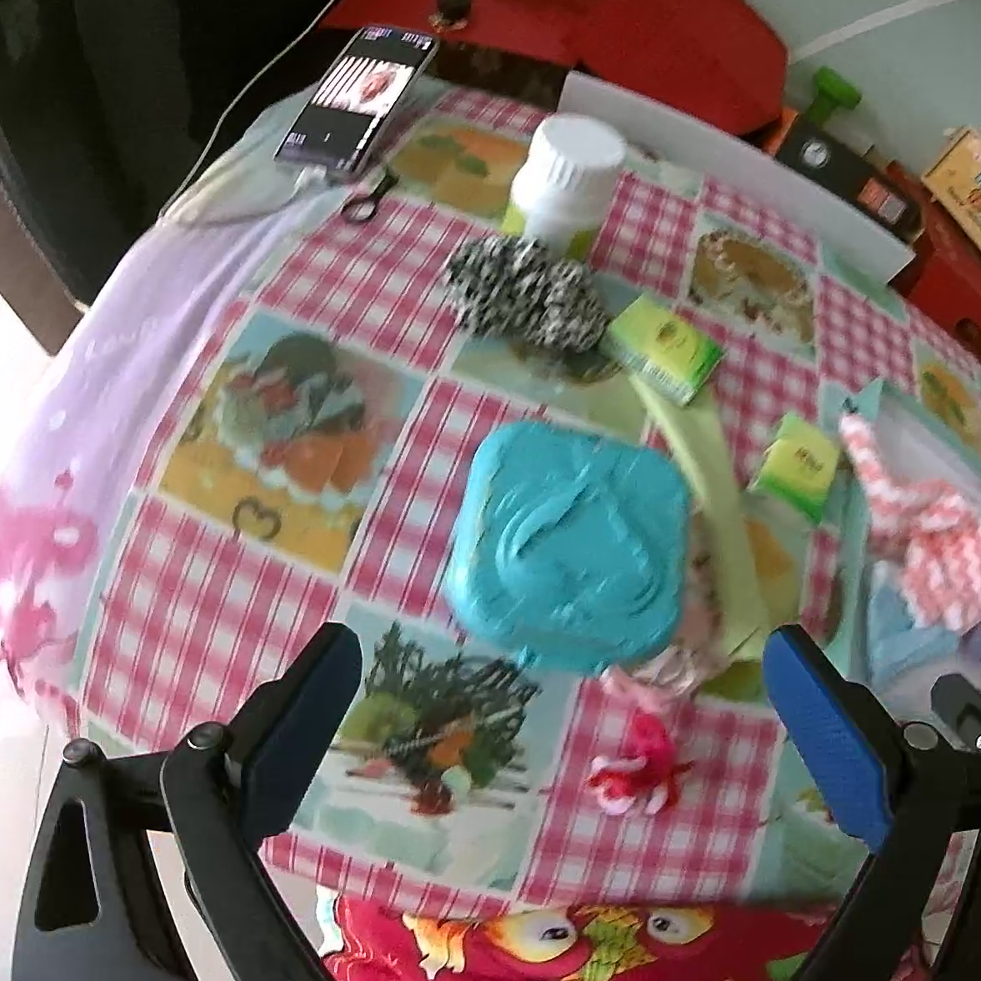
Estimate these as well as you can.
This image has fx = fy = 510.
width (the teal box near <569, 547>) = 8.4 centimetres.
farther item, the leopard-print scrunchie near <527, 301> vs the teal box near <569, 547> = The leopard-print scrunchie.
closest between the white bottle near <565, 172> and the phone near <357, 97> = The white bottle.
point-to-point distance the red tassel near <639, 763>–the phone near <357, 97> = 47.8 centimetres.
